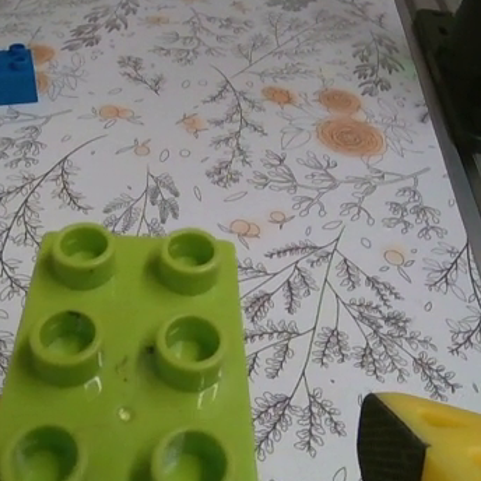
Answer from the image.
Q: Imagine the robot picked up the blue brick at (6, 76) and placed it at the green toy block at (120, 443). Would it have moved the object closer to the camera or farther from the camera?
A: closer
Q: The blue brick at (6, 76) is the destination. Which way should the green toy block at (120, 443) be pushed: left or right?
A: left
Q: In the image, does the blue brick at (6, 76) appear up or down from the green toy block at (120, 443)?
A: up
